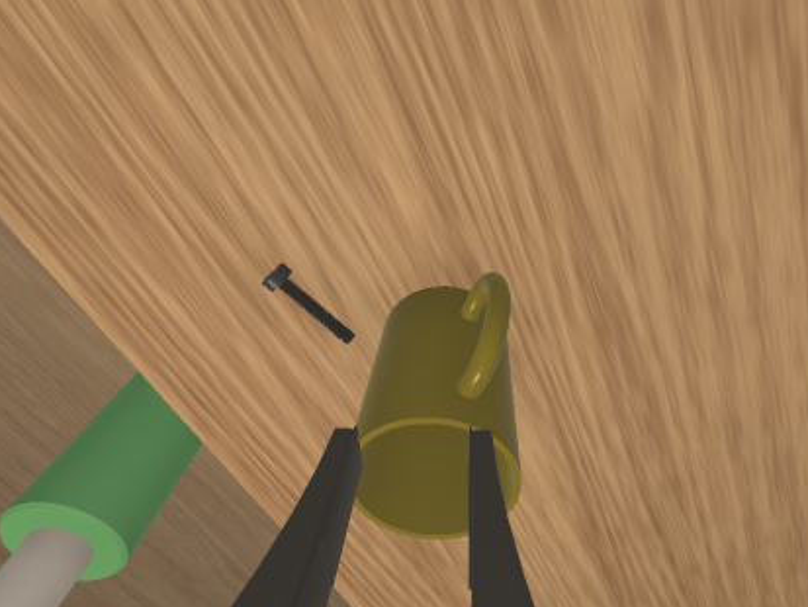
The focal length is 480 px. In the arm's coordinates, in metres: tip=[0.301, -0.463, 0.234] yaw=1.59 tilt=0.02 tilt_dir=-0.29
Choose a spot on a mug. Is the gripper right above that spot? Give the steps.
Mug: at (431, 388)
Going straight down, the gripper lands at: (443, 237)
Error right in the picture ~ -0.001 m
Error up in the picture ~ -0.029 m
Picture right, in the arm's axes = (cos(yaw), sin(yaw)) = (cos(1.59), sin(1.59)) = (-0.019, 1.000)
Picture up, in the arm's axes = (-sin(yaw), cos(yaw)) = (-1.000, -0.019)
Move = error right * picture right + error up * picture up = -0.001 * (-0.019, 1.000) + (-0.029) * (-1.000, -0.019) = (0.029, 0.000) m
Target = tip + move = (0.301, -0.463) + (0.029, 0.000) = (0.330, -0.463) m
Length of the move = sqrt(0.029**2 + 0.000**2) = 0.029 m
Lined up (within 0.02 m)? 0.029 >= 0.02, so no
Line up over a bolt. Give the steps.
Bolt: at (306, 302)
Going straight down, the gripper lands at: (443, 237)
Error right in the picture ~ -0.074 m
Error up in the picture ~ -0.034 m
Picture right, in the arm's axes = (cos(yaw), sin(yaw)) = (cos(1.59), sin(1.59)) = (-0.019, 1.000)
Picture up, in the arm's axes = (-sin(yaw), cos(yaw)) = (-1.000, -0.019)
Move = error right * picture right + error up * picture up = -0.074 * (-0.019, 1.000) + (-0.034) * (-1.000, -0.019) = (0.035, -0.073) m
Target = tip + move = (0.301, -0.463) + (0.035, -0.073) = (0.336, -0.536) m
Length of the move = sqrt(0.035**2 + (-0.073)**2) = 0.081 m
Already lined up (within 0.02 m)? 0.081 >= 0.02, so no
